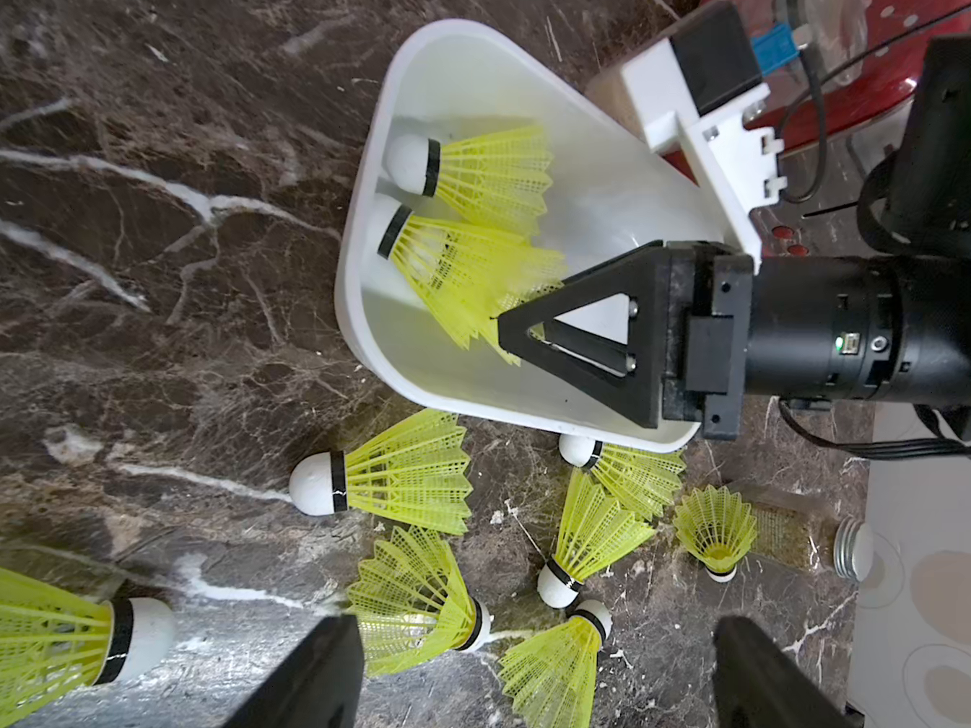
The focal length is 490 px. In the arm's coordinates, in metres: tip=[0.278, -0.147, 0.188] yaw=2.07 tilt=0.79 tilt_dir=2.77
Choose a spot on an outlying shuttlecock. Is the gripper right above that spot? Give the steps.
Outlying shuttlecock: pixel (399, 477)
Where the gripper would land: (324, 488)
Gap right in the image ≈ 0.029 m
Gap up in the image ≈ 0.003 m
Image right, in the arm's axes = (cos(yaw), sin(yaw)) = (cos(2.07), sin(2.07)) = (-0.479, 0.878)
Image up, in the arm's axes = (-sin(yaw), cos(yaw)) = (-0.878, -0.479)
Move = gap right · image right + gap up · image up = 0.029 · (-0.479, 0.878) + 0.003 · (-0.878, -0.479) = (-0.017, 0.024) m
New position = tip + move = (0.278, -0.147) + (-0.017, 0.024) = (0.261, -0.123) m
Length of the move = √((-0.017)² + 0.024²) = 0.029 m
Lined up (within 0.02 m)? 0.029 ≥ 0.02, so no
